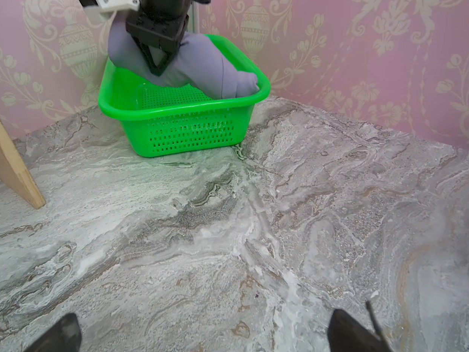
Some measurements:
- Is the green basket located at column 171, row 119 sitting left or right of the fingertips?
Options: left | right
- left
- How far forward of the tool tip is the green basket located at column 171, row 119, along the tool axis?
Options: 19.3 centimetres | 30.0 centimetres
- 30.0 centimetres
